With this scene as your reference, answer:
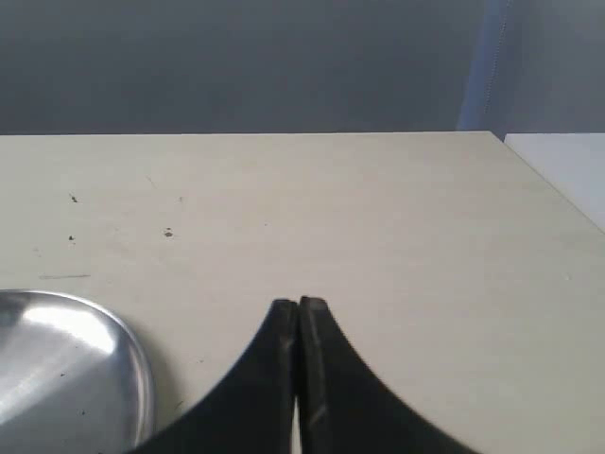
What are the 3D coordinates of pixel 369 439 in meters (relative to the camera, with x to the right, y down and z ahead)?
(0.009, 0.030, 0.062)

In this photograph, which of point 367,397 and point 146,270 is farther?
point 146,270

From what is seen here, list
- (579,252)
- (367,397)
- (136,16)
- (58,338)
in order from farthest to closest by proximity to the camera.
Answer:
(136,16) → (579,252) → (58,338) → (367,397)

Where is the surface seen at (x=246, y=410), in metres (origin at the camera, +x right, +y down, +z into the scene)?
(-0.008, 0.030, 0.069)

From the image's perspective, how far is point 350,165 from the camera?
2.027 ft

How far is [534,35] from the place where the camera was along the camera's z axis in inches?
31.81

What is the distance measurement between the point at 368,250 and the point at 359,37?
1.536ft

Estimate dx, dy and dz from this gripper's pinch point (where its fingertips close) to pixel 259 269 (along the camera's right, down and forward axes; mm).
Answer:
(-39, 25, 319)

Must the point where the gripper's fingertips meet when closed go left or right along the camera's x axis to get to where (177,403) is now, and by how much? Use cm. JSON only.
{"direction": "left", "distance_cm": 8.5}

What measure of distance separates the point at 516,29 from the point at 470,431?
2.422 ft

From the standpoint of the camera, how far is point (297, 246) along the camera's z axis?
1.541 feet

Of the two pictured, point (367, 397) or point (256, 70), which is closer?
point (367, 397)

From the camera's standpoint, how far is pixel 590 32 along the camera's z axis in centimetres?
75.8

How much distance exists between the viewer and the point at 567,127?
2.748 feet

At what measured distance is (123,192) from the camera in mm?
545

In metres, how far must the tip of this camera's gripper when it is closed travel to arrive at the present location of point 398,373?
0.255

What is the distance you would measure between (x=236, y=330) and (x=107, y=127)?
0.585 m

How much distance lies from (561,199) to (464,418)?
0.348 m

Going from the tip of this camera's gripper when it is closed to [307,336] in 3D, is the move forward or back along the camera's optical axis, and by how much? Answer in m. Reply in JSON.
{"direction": "back", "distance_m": 0.025}

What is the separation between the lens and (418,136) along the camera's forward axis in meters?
0.697

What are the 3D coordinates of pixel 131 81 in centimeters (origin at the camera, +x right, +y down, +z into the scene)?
(-28.5, -21.4, 78.9)

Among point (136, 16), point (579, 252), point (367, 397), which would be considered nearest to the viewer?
point (367, 397)

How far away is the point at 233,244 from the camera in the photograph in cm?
47.0

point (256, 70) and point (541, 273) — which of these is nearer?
point (541, 273)

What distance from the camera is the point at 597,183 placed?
0.613 meters

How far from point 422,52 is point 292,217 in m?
0.478

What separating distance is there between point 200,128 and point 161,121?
6.9cm
